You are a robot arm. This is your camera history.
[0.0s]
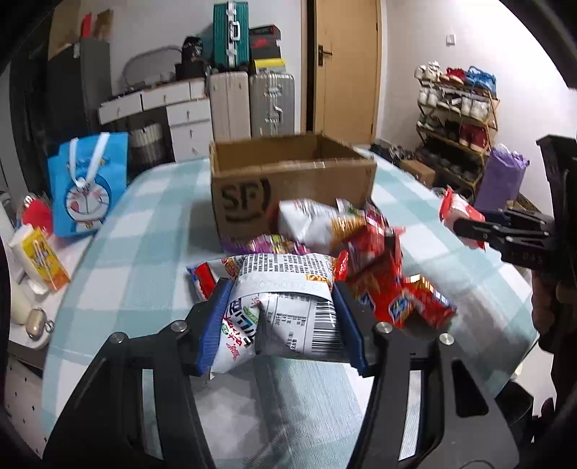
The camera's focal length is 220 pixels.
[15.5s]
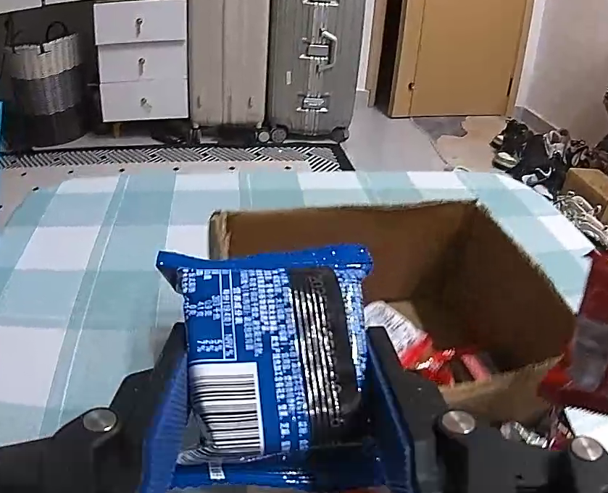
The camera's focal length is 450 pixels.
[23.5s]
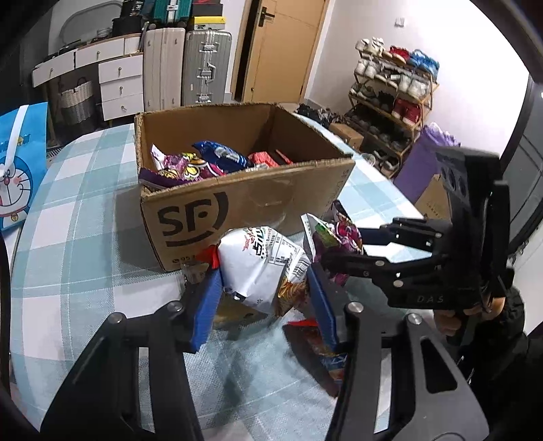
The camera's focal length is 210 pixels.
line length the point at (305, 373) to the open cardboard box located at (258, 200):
8.0 in
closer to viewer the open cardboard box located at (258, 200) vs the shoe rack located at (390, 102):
the open cardboard box
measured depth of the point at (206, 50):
60.7 in
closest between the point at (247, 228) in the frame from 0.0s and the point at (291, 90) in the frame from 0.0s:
the point at (247, 228) in the frame from 0.0s
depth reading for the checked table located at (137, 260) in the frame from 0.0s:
13.2 in
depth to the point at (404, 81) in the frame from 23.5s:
50.6 in
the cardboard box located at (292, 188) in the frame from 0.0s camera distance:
12.3 in
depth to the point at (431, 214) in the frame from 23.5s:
52.6 in
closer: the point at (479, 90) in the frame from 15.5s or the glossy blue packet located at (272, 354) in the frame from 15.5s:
the glossy blue packet located at (272, 354) in the frame from 15.5s
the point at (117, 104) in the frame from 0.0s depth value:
61.1 in
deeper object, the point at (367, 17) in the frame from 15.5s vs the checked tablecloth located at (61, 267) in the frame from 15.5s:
the point at (367, 17) in the frame from 15.5s
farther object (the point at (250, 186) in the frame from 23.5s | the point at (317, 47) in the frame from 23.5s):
the point at (317, 47) in the frame from 23.5s
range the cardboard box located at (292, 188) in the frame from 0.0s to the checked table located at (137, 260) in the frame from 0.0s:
11.8 in
